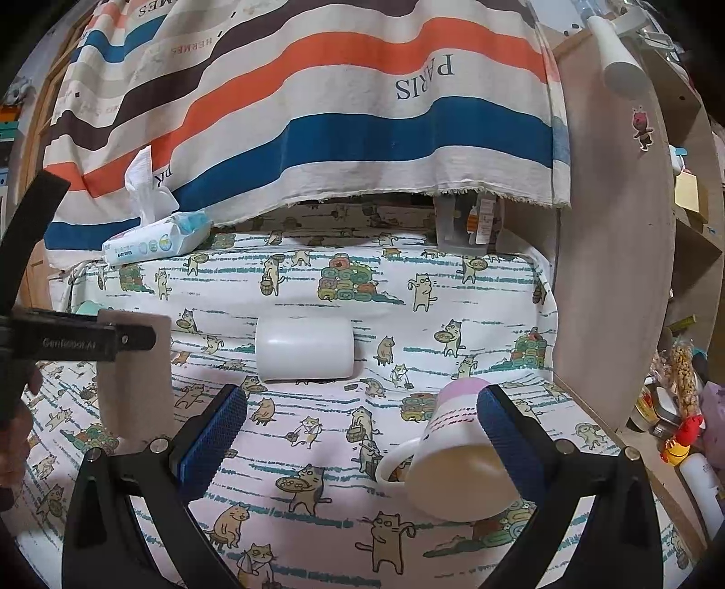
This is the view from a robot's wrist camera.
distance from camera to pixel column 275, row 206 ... 38 cm
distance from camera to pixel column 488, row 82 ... 22 cm
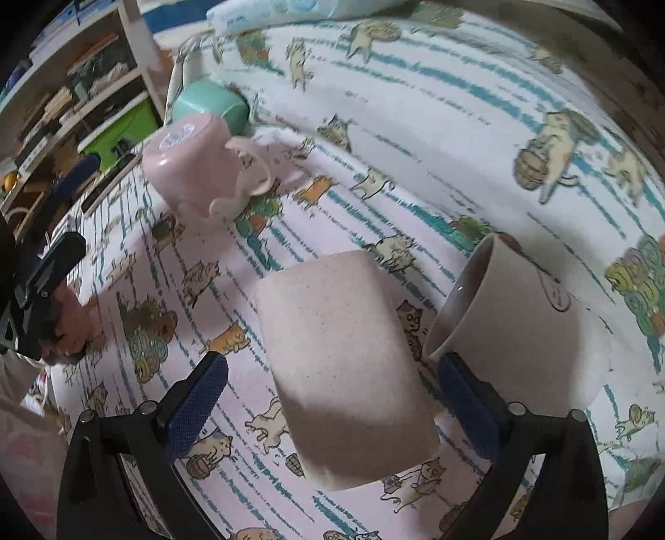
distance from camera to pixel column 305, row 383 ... 10 cm
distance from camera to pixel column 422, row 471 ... 12 cm
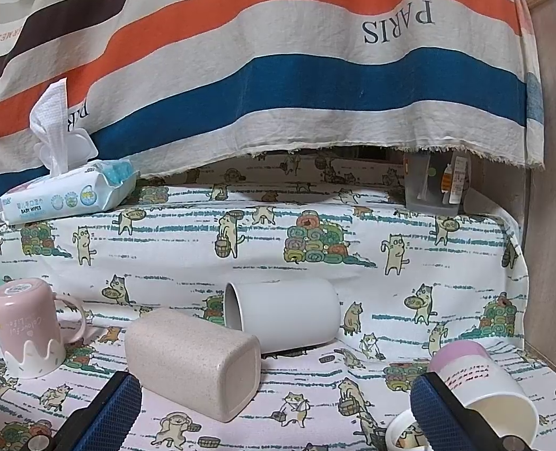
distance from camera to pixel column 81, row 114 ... 42 cm
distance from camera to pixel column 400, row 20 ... 32 cm
